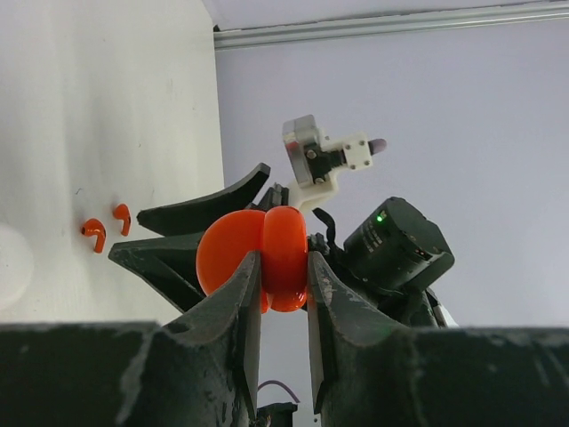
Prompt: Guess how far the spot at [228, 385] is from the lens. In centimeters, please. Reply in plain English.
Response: Maybe 6.3 centimeters.

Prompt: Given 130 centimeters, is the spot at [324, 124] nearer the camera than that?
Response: Yes

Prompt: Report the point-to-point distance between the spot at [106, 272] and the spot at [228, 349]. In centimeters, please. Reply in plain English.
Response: roughly 29.0 centimeters

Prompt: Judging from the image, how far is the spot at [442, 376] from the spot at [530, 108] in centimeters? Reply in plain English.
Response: Looks like 95.2 centimeters.

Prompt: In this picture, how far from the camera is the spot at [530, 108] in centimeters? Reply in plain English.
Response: About 78.2 centimeters.

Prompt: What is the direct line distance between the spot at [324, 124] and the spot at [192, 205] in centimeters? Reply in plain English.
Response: Around 58.4 centimeters.

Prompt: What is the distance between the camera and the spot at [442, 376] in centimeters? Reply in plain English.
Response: Around 3.4 centimeters.

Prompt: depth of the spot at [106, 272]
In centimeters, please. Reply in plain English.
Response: The spot at [106, 272] sits about 30.8 centimeters away.

